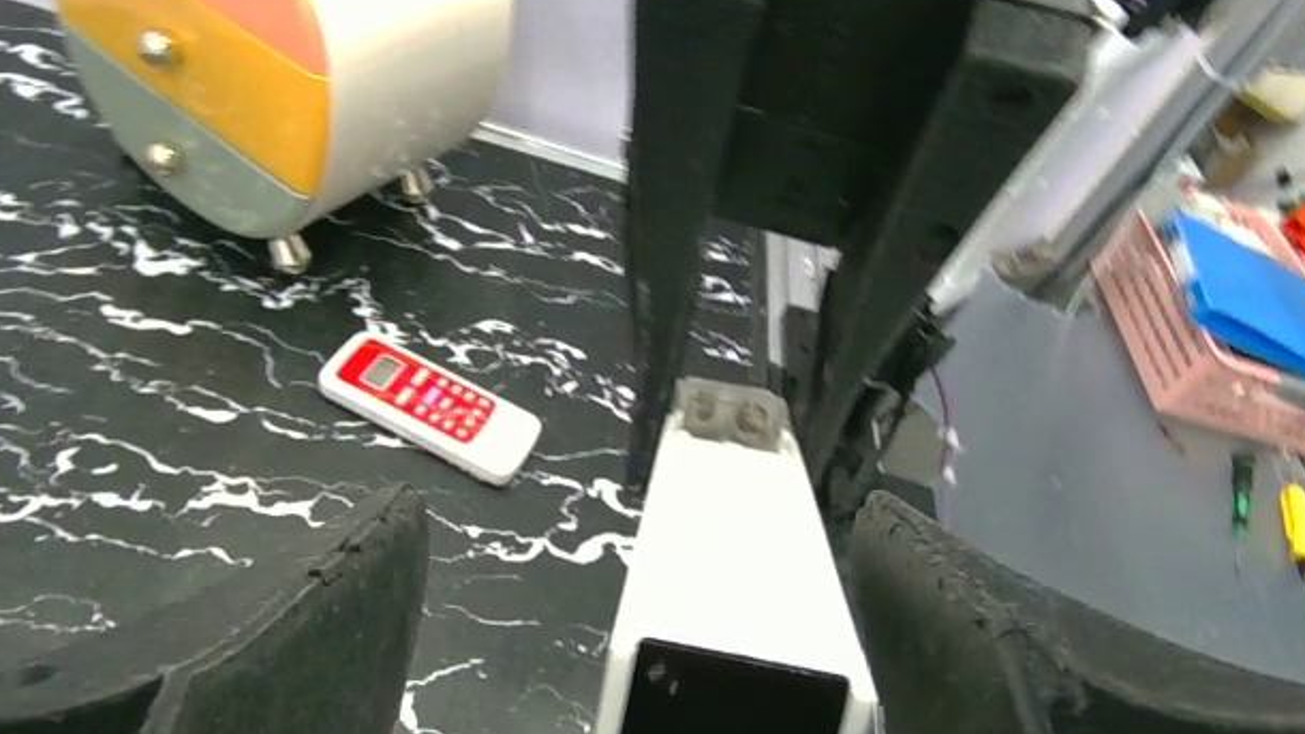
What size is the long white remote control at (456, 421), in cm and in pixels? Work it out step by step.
Actual size ≈ 13.6 cm
Edges: (333, 358), (527, 457)
Apparent size = √((527 − 333)² + (457 − 358)²) = 218 px
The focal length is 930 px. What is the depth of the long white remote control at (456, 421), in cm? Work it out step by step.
Depth = focal length × actual size ÷ apparent size = 930 × 13.6 ÷ 218 = 58.0 cm
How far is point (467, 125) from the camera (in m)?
0.648
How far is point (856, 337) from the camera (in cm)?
19.8
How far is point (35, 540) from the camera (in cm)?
46.0
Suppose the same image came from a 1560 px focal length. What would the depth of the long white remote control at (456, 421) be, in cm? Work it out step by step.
Depth = focal length × actual size ÷ apparent size = 1560 × 13.6 ÷ 218 = 97.3 cm
